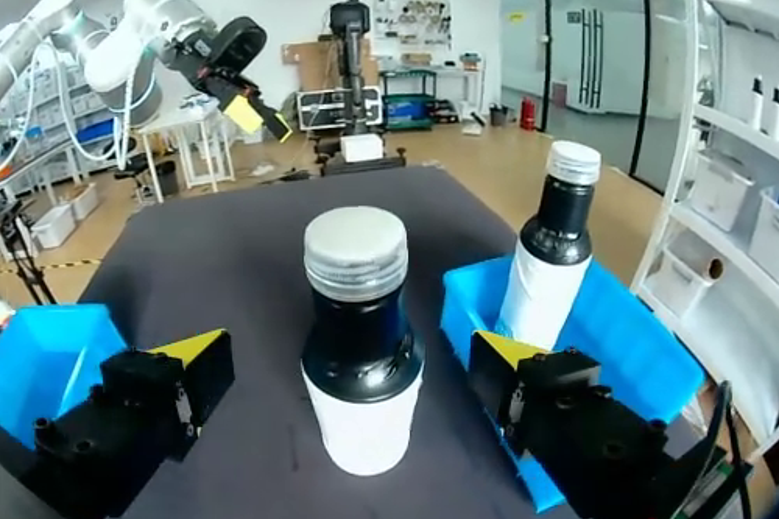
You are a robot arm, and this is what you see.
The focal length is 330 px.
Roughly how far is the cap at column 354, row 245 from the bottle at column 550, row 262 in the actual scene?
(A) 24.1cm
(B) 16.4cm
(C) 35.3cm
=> (B) 16.4cm
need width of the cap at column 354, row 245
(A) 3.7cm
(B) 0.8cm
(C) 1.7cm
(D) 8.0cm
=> (A) 3.7cm
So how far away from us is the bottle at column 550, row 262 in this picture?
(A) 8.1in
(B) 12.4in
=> (A) 8.1in
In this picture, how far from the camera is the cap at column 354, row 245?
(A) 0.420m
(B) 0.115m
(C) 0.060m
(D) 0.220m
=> (B) 0.115m
